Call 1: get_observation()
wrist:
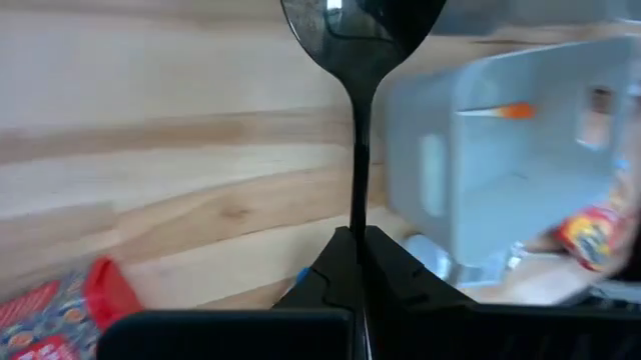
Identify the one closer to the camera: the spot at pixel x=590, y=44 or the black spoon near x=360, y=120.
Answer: The black spoon near x=360, y=120.
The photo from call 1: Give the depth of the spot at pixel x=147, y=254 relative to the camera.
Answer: Approximately 20.3 cm.
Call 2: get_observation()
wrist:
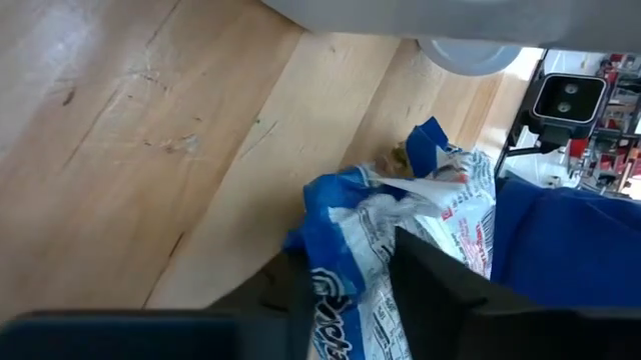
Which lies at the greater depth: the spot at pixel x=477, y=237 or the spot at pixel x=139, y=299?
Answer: The spot at pixel x=477, y=237.
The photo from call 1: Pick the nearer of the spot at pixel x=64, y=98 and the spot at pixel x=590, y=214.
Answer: The spot at pixel x=64, y=98.
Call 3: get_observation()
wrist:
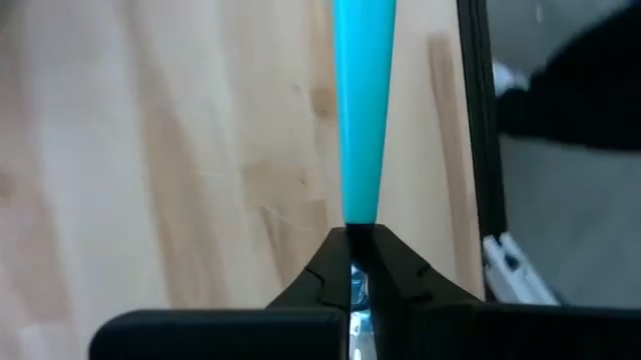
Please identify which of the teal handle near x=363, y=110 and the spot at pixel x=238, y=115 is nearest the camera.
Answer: The teal handle near x=363, y=110.
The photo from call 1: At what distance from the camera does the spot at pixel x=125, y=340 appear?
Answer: Approximately 3.6 cm.
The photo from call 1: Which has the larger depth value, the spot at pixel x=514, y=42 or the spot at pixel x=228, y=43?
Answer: The spot at pixel x=514, y=42.
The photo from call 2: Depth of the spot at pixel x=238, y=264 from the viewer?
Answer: Approximately 10.4 cm.
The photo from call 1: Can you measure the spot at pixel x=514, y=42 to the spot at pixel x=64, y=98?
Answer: Approximately 34.5 cm.
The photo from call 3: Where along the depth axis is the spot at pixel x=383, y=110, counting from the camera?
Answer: Approximately 8.8 cm.
